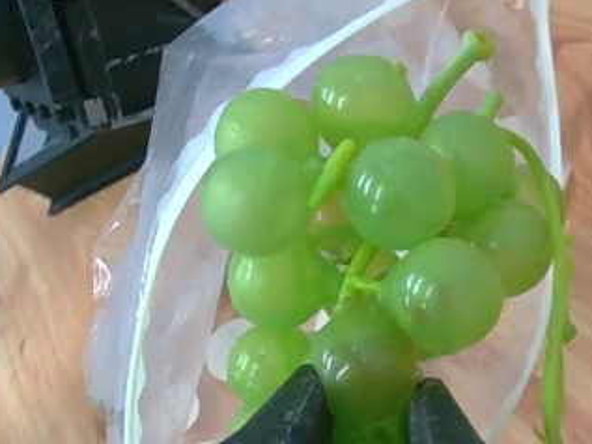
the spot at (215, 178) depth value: 0.140 metres
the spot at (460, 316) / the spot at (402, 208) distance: 0.020 metres
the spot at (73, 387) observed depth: 0.453 metres
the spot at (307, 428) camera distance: 0.110 metres
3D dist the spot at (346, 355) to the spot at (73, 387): 0.357 metres
